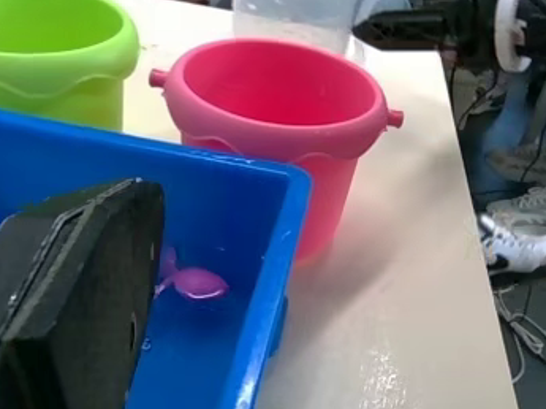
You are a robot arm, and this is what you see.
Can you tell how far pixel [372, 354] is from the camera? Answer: About 29.9 centimetres
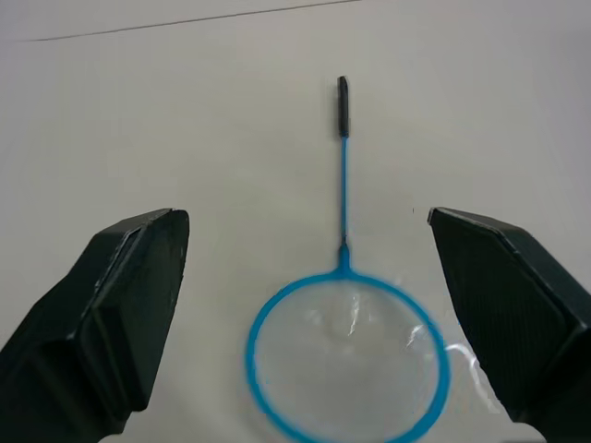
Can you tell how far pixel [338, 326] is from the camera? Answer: About 13.4 centimetres
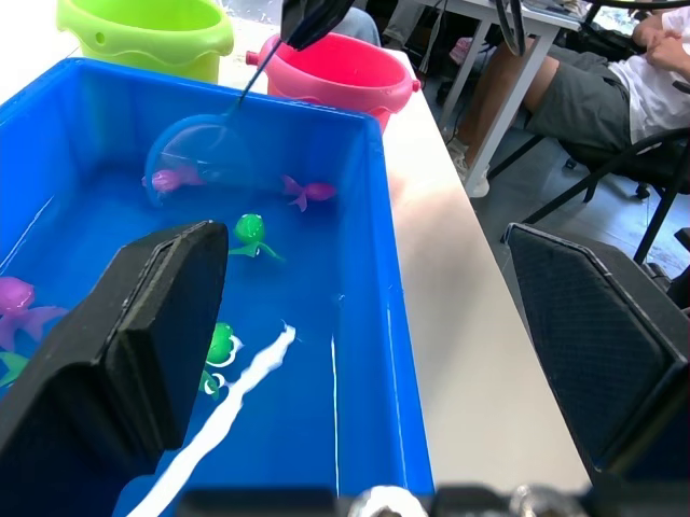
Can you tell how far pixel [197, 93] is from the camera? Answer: About 25.4 centimetres
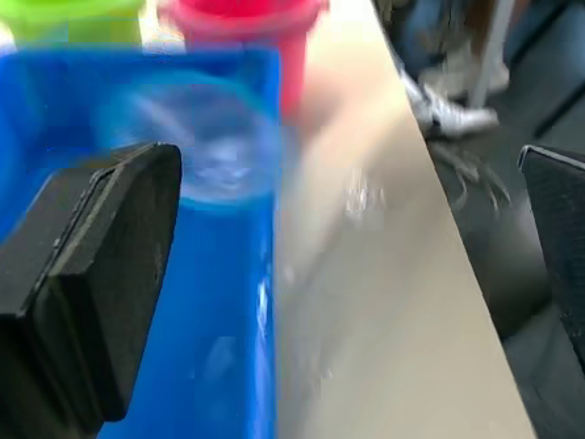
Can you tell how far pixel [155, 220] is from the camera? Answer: About 8.3 centimetres
